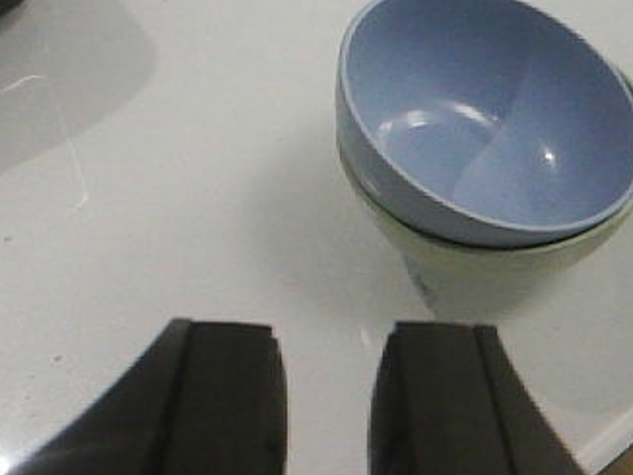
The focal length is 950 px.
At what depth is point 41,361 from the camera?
42.2 centimetres

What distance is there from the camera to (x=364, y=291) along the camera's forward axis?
429 mm

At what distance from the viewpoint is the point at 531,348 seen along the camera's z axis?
40.6 cm

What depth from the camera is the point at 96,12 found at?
564 millimetres

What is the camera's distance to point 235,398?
10.1cm

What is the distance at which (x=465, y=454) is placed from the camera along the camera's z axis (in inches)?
3.57

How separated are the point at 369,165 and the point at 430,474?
0.922 ft

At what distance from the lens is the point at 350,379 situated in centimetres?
40.4

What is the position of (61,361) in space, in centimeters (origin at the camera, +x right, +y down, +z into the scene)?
(-11.1, 5.3, 42.1)

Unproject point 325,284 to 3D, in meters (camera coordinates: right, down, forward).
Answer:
(0.004, 0.021, 0.434)

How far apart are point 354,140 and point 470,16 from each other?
0.110 metres

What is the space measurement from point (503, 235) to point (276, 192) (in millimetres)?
147

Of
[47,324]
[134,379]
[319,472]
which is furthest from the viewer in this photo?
[47,324]

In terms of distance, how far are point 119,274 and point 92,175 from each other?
6.6 centimetres

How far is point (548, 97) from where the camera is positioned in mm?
443

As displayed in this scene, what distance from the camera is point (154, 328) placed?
42.7cm

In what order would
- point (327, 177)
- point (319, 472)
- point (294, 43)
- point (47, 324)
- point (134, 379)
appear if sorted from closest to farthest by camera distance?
point (134, 379) < point (319, 472) < point (47, 324) < point (327, 177) < point (294, 43)

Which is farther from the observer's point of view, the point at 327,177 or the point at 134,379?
the point at 327,177

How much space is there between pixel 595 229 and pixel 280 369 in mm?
276

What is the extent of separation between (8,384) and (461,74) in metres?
0.246

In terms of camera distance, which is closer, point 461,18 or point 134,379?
point 134,379

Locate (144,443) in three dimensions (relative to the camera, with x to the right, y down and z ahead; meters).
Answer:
(-0.016, 0.019, 0.091)
